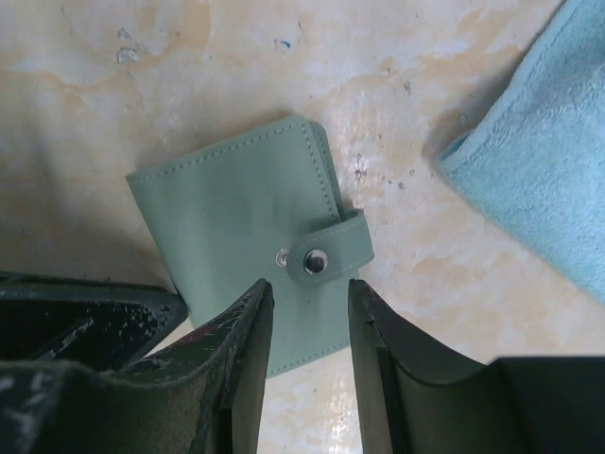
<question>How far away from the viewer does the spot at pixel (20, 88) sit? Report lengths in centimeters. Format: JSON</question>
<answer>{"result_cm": 15.4}</answer>
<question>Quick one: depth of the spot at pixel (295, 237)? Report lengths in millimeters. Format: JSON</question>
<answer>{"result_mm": 165}</answer>
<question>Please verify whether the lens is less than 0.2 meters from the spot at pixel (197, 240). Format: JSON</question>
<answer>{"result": true}</answer>
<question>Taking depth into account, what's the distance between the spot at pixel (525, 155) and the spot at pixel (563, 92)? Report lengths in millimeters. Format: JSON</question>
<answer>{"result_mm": 30}</answer>
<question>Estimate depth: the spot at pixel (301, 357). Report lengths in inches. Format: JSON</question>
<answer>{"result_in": 7.2}</answer>
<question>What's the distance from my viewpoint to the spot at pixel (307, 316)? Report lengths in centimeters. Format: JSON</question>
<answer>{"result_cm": 17.8}</answer>
